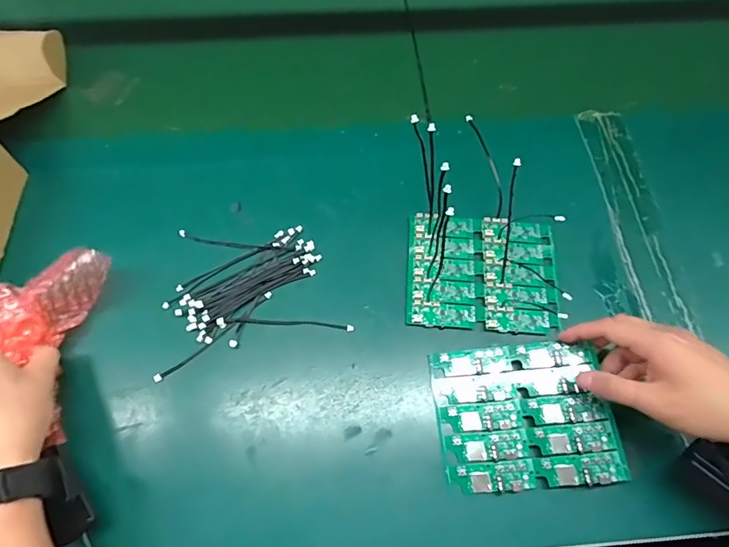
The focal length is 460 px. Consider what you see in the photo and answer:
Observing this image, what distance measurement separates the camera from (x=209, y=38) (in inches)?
25.07

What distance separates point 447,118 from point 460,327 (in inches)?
10.52

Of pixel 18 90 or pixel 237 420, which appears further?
pixel 18 90

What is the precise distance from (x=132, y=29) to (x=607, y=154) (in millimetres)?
651

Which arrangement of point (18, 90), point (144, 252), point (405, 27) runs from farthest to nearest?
1. point (405, 27)
2. point (18, 90)
3. point (144, 252)

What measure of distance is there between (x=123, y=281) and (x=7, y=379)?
5.39 inches

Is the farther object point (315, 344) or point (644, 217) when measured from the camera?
point (644, 217)

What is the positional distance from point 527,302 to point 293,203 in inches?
10.27

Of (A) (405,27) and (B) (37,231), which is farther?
(A) (405,27)

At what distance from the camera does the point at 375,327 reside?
0.447 m

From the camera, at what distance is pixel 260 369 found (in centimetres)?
43.1

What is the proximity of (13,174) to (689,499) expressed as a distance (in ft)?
2.328

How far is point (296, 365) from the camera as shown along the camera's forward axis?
0.431 metres

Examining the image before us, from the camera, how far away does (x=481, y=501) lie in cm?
39.3

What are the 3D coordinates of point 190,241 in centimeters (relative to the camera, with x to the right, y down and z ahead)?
(-18.1, -3.3, 47.9)

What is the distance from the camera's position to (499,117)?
1.904 feet

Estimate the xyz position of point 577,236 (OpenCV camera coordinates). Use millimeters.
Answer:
(223, -39, 490)

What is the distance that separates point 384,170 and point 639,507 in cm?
40.0

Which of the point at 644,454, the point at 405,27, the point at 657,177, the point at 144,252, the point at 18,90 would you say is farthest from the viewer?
the point at 657,177

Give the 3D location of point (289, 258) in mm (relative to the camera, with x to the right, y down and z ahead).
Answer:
(-76, -15, 469)

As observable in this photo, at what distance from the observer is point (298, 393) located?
422 mm

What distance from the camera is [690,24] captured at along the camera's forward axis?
0.682 meters

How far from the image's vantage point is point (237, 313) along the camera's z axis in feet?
1.459
